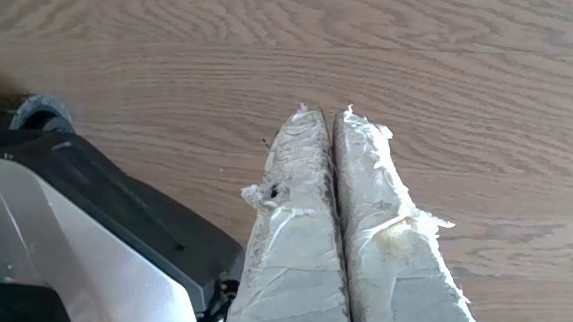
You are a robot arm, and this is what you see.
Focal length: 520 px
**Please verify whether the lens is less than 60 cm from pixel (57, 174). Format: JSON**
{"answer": true}

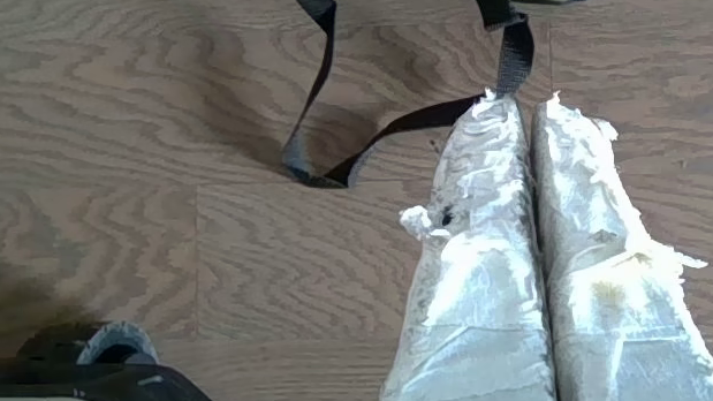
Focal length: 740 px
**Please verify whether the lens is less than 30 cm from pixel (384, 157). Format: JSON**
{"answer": false}

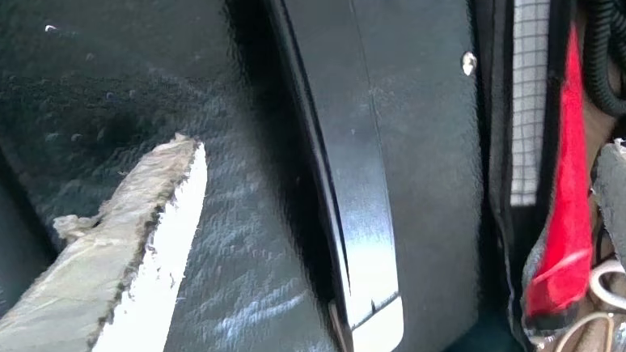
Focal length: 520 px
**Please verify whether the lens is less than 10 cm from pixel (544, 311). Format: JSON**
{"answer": false}

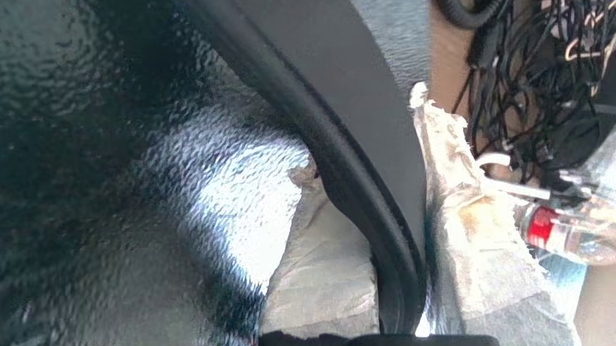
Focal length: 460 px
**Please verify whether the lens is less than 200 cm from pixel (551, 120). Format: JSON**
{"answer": true}

